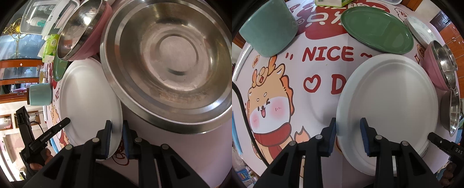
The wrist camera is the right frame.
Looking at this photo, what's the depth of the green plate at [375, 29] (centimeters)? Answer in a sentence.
Relative to the camera, the green plate at [375, 29] sits at a depth of 14.5 centimeters.

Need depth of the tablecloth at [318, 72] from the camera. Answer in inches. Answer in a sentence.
Looking through the camera, the tablecloth at [318, 72] is about 5.3 inches away.

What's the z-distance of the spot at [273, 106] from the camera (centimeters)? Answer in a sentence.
From the viewpoint of this photo, the spot at [273, 106] is 12.5 centimeters away.

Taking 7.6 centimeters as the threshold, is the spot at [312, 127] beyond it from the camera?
Yes.

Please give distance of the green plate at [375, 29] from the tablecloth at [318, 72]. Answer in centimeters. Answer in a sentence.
The straight-line distance between the green plate at [375, 29] and the tablecloth at [318, 72] is 15.4 centimeters.

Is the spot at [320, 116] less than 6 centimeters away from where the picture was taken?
No.

